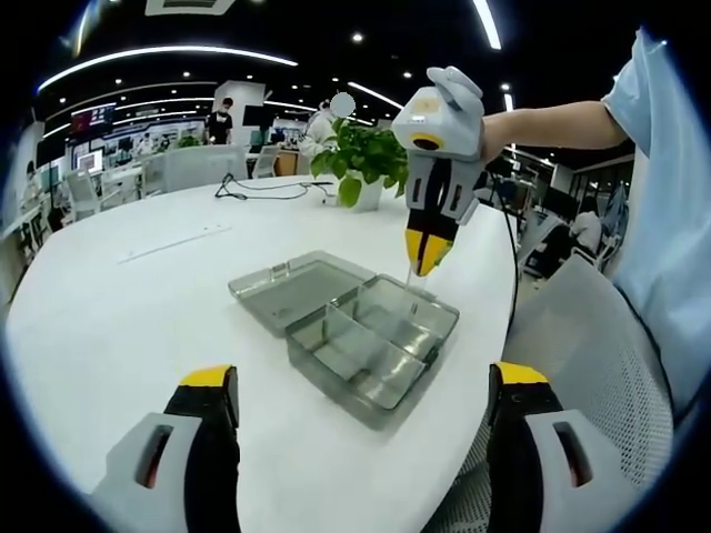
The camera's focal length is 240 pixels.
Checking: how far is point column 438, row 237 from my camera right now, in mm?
About 220 mm.
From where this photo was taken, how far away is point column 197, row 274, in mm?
About 303 mm.
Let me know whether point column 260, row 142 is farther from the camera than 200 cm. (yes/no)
Yes.
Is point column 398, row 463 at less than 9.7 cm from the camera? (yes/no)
No.
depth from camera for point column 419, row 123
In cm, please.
About 15.3 cm.
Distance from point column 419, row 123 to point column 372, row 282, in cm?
About 19.7 cm.
